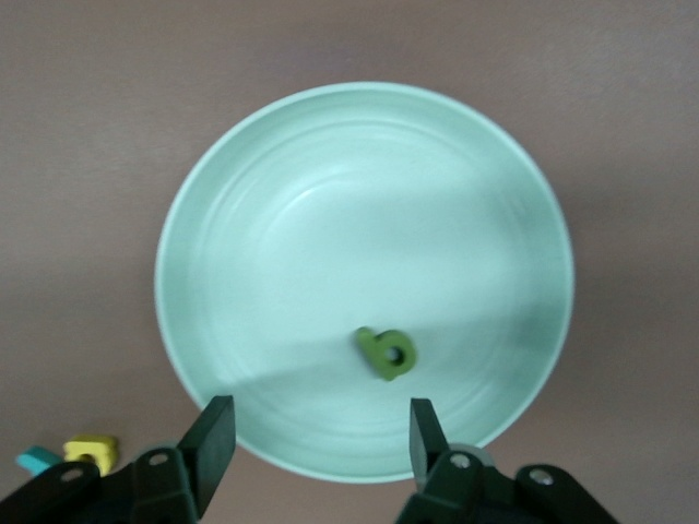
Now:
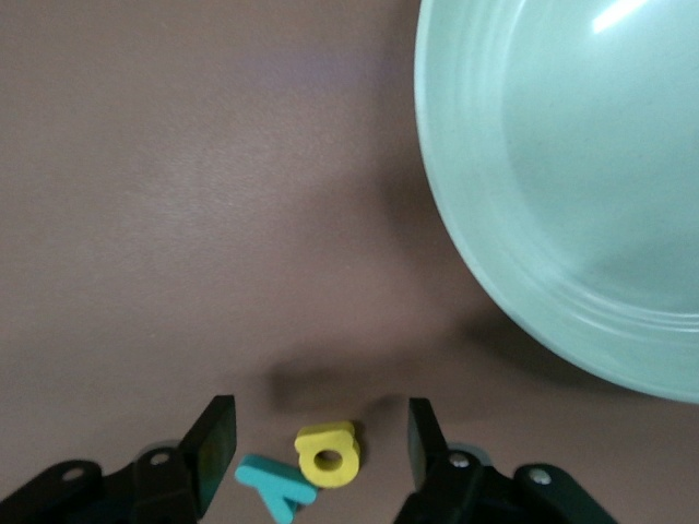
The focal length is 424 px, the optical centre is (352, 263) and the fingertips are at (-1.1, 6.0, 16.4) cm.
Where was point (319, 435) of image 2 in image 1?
[84, 443]
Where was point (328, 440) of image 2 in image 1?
[89, 447]
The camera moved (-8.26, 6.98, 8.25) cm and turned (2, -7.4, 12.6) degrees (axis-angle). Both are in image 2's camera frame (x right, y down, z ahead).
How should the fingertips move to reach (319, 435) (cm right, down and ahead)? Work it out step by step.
Match in image 1: (84, 443)
Lens distortion: small
Without the rotation = (84, 443) rotated by (-2, 7.4, -12.6) degrees = (195, 495)
Shift in x = 195 − 319 = -124 px
Pixels from centre = 195 − 352 = -157 px
Depth = (focal length × move right − pixels from centre × move ahead) ÷ shift = (424 × (-8.26) − (-157) × 8.25) ÷ (-124) = (-3502.24 − (-1295.25)) ÷ (-124) = -2206.99 ÷ (-124) = 17.8 cm
Right of the camera = (x − centre x) × depth ÷ focal length = (319 − 352) × 17.8 ÷ 424 = -1.4 cm
Down from the camera = (y − centre y) × depth ÷ focal length = (435 − 263) × 17.8 ÷ 424 = 7.2 cm
From the fingertips = (right, down, depth) − fingertips = (-1.4, 7.2, 17.8) − (-1.1, 6.0, 16.4) = (-0.3, 1.2, 1.4) cm
Is that point where the fingertips would close? maybe
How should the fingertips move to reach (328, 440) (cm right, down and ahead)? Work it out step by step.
Match in image 1: (89, 447)
Lens distortion: small
Without the rotation = (89, 447) rotated by (-2, 7.4, -12.6) degrees = (200, 498)
Shift in x = 200 − 328 = -128 px
Pixels from centre = 200 − 352 = -152 px
Depth = (focal length × move right − pixels from centre × move ahead) ÷ shift = (424 × (-8.26) − (-152) × 8.25) ÷ (-128) = (-3502.24 − (-1254)) ÷ (-128) = -2248.24 ÷ (-128) = 17.6 cm
Right of the camera = (x − centre x) × depth ÷ focal length = (328 − 352) × 17.6 ÷ 424 = -1.0 cm
Down from the camera = (y − centre y) × depth ÷ focal length = (440 − 263) × 17.6 ÷ 424 = 7.3 cm
From the fingertips = (right, down, depth) − fingertips = (-1.0, 7.3, 17.6) − (-1.1, 6.0, 16.4) = (0.1, 1.3, 1.2) cm
Is that point where the fingertips would close? maybe
